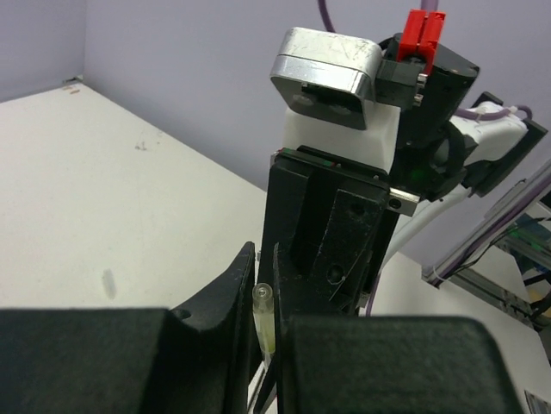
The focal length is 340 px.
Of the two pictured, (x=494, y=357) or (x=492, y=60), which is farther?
(x=492, y=60)

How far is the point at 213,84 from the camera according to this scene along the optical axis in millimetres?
773

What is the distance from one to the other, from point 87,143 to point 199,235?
0.313 meters

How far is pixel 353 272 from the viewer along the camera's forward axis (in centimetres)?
18.7

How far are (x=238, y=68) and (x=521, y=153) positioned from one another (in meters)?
0.558

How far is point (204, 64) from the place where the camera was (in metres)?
0.755

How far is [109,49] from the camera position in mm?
814

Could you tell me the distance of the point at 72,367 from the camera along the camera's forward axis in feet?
0.103

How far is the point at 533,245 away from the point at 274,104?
103.2 centimetres

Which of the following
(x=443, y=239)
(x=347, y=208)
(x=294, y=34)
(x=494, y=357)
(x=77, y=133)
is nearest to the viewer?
(x=494, y=357)

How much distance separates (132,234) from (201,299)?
1.778 ft

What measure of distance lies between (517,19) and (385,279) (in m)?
0.532

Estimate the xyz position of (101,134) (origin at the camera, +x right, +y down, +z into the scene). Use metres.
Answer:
(-0.392, -0.165, 0.726)

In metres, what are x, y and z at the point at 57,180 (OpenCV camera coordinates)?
(-0.397, -0.051, 0.590)

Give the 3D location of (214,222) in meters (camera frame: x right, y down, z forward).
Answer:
(-0.132, 0.026, 0.674)

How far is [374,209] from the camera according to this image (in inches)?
5.91

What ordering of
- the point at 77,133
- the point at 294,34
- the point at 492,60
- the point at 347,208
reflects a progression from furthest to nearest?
the point at 77,133 > the point at 492,60 > the point at 347,208 > the point at 294,34

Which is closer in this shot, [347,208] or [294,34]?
[294,34]

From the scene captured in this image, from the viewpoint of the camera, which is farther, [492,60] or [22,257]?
[492,60]

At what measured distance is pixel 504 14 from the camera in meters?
0.542

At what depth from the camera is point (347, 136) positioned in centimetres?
16.7

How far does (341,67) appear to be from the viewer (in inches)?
5.03

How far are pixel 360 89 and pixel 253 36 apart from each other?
65.1 cm
